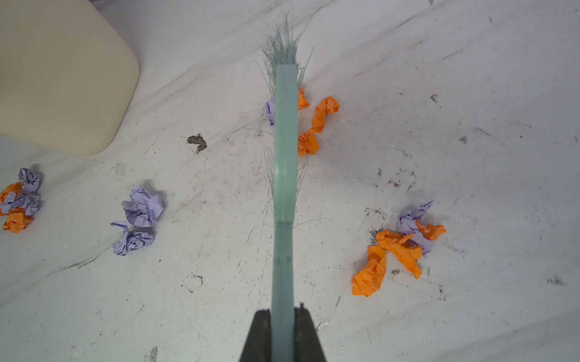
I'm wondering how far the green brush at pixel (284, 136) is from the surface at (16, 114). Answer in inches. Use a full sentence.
Going straight from the surface at (16, 114) to the green brush at pixel (284, 136) covers 13.0 inches.
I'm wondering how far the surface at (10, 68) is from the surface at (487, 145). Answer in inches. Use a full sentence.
Going straight from the surface at (487, 145) to the surface at (10, 68) covers 19.4 inches.
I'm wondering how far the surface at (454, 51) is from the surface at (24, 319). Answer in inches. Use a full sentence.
Going straight from the surface at (24, 319) to the surface at (454, 51) covers 25.0 inches.
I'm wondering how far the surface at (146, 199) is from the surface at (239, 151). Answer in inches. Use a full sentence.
Going straight from the surface at (239, 151) to the surface at (146, 199) covers 5.2 inches.
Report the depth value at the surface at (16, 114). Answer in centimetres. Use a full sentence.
The distance from the camera to the surface at (16, 114) is 25.2 centimetres.
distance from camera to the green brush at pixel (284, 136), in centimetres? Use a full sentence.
The camera sees the green brush at pixel (284, 136) at a depth of 9.8 centimetres.
